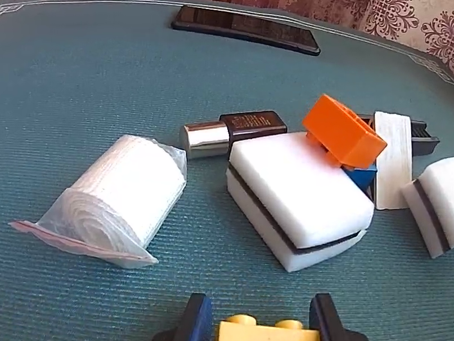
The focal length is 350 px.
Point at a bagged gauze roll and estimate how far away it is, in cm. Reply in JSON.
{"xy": [122, 199], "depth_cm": 11.2}
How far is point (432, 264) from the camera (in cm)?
17.2
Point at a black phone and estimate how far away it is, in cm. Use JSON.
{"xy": [246, 29], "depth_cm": 33.2}
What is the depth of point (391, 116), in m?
0.189
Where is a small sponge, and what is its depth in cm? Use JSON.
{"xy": [449, 205], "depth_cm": 16.3}
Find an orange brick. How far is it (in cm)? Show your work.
Position in the image: (345, 132)
Edge pixels: (328, 155), (358, 115)
Apparent size = sqrt((358 - 328)^2 + (155 - 115)^2) = 50 px
Real size ≈ 2.3 cm
Depth = focal length * real size / apparent size = 350 * 2.3 / 50 = 16.1 cm
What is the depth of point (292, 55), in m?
0.327
